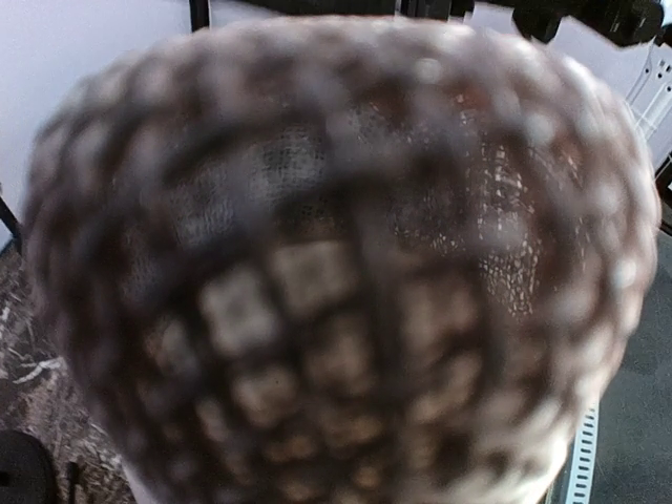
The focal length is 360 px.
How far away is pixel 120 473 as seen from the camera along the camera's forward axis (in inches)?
10.26

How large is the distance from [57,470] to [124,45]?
0.64 meters

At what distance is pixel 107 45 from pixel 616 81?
877 millimetres

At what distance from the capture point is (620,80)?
43.1 centimetres

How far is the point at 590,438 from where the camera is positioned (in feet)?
1.03

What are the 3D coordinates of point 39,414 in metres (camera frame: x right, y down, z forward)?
(-0.308, 0.172, 0.273)

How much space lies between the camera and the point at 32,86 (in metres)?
0.36

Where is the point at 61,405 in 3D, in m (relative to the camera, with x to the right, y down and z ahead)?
(-0.281, 0.161, 0.285)

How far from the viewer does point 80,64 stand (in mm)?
425

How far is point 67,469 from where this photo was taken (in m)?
0.25

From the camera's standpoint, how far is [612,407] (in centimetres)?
33.6

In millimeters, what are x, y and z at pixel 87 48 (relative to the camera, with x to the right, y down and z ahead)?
(-383, -327, 423)

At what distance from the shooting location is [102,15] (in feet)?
1.36

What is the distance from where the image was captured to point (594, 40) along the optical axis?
40.7 cm
